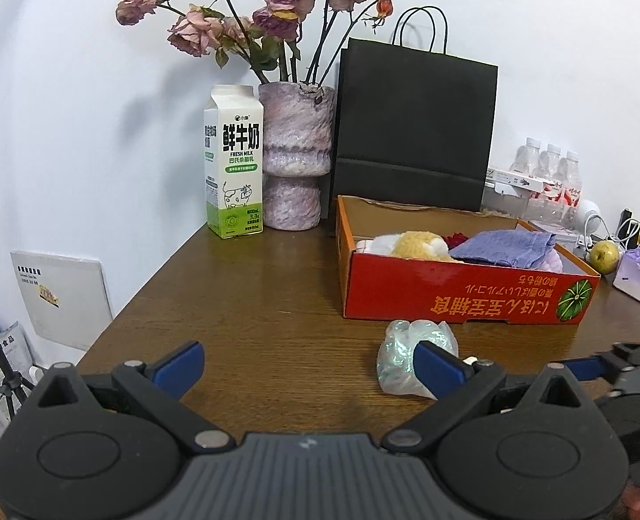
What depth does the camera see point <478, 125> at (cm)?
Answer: That's 45.5 centimeters.
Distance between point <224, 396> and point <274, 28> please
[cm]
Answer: The distance is about 42.5 centimeters.
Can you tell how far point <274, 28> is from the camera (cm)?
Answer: 35.0 centimeters, roughly.
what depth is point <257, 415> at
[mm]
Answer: Roughly 205 millimeters.
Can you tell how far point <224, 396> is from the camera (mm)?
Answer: Roughly 217 millimeters from the viewpoint.
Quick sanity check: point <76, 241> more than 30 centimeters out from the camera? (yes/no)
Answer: Yes
